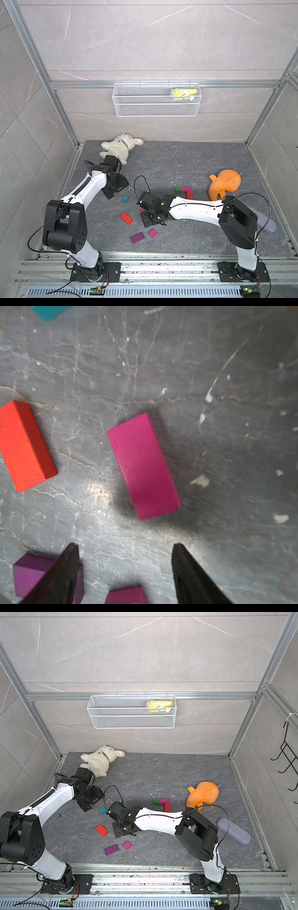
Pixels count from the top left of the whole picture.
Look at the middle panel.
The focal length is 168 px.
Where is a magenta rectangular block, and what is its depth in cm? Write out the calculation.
Position in the image: (142, 466)
Opposite edges: (126, 421), (161, 515)
Span in the image = √((161 - 126)² + (515 - 421)²) = 100 px
Actual span ≈ 6.0 cm
Depth = focal length × actual span / span in the image = 168 × 6.0 / 100 = 10.1 cm
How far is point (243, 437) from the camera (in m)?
0.105
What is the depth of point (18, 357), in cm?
13.3
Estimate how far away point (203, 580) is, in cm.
6.4
